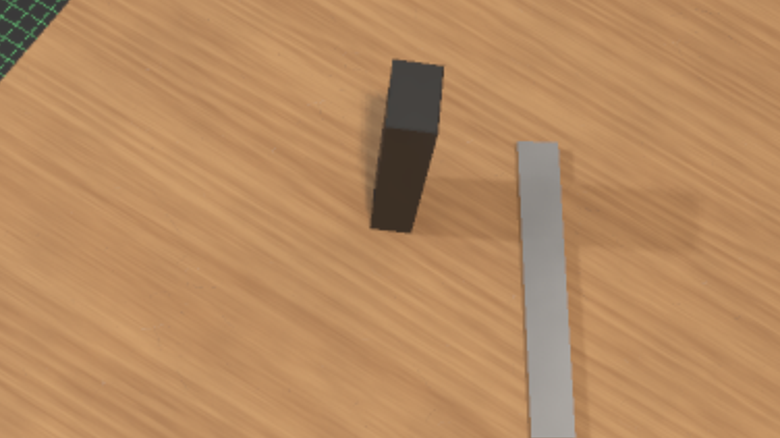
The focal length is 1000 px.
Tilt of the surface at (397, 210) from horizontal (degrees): 90
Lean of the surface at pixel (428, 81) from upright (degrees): 90
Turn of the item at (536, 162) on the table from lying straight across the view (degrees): 90
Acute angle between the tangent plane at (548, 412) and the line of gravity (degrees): 90
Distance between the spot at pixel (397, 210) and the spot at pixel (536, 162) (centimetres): 9.4
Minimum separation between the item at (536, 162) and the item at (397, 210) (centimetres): 5.7
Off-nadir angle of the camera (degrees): 21
